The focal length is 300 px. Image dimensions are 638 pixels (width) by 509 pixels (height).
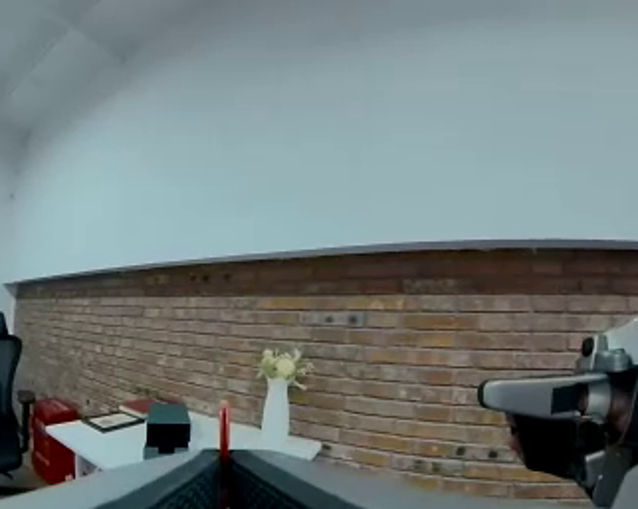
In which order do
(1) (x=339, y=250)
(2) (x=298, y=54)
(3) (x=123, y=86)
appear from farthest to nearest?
1. (3) (x=123, y=86)
2. (2) (x=298, y=54)
3. (1) (x=339, y=250)

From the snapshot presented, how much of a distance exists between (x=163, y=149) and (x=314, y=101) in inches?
31.33

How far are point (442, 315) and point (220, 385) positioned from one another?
89.4 cm

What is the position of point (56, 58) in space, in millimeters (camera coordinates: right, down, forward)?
(-1889, -1719, 1624)

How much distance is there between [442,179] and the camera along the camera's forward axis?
974 millimetres

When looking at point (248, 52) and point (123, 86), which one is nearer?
point (248, 52)

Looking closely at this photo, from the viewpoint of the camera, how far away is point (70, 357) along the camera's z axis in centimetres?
146.1

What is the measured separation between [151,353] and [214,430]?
1.921 ft

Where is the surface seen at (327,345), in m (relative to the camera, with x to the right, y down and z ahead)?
(0.042, 0.326, 1.075)

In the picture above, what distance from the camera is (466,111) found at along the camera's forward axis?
1004mm

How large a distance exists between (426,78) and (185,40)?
1.452 metres

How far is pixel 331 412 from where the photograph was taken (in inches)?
39.47

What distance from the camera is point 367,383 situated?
1004 mm

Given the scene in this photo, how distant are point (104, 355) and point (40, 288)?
3.822 ft

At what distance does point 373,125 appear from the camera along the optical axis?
1.086 metres

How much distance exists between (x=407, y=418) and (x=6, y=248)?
11.425ft

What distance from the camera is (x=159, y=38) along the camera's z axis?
5.585 feet

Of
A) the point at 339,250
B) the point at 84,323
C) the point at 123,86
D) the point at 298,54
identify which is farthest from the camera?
the point at 123,86

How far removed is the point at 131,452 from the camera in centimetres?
63.8

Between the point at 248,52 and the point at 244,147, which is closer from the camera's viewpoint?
the point at 244,147

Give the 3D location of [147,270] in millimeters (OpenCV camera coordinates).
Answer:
(-896, 63, 1409)

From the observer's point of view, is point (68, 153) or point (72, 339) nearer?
point (72, 339)

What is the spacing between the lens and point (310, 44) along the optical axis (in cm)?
126.7
